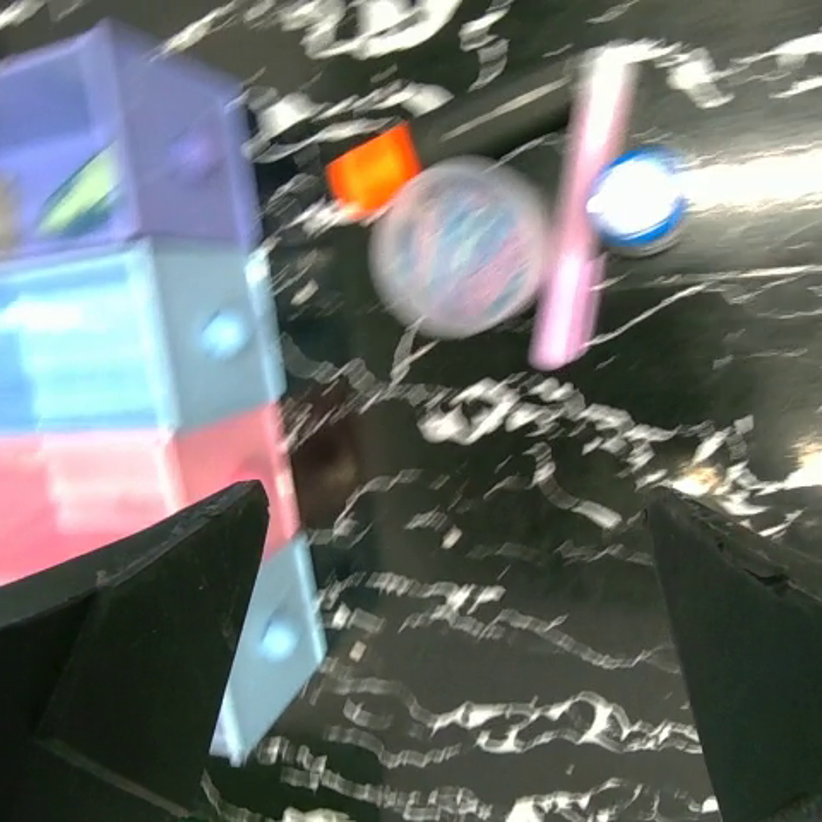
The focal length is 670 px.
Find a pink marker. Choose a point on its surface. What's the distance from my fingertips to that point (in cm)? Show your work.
Where the fingertips would meet: at (456, 504), depth ≈ 14.9 cm
Pink marker: at (608, 72), depth ≈ 23.8 cm
Ahead = object depth - fingertip depth = 23.8 - 14.9 = 8.9 cm
Right of the fingertips ≈ 5.4 cm
Down from the fingertips ≈ -14.3 cm
Distance = sqrt(ahead^2 + right^2 + down^2) = sqrt(8.9^2 + 5.4^2 + (-14.3)^2) = 17.7 cm
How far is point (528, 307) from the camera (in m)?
0.285
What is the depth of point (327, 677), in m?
0.365
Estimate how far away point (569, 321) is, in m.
0.260
